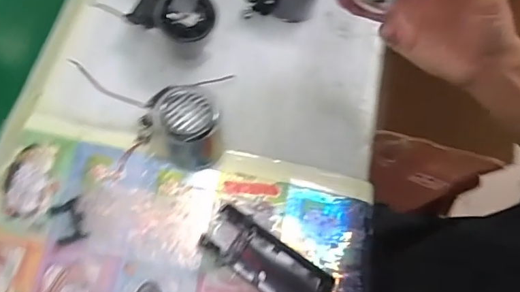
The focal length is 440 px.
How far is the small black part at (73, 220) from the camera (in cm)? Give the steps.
Opposite edges: (62, 202), (73, 243)
Real size ≈ 3.6 cm
Size in pixels = sqrt((73 - 62)^2 + (243 - 202)^2) = 42 px
Distance from the camera = focal length * real size / size in pixels = 440 * 3.6 / 42 = 37.7 cm
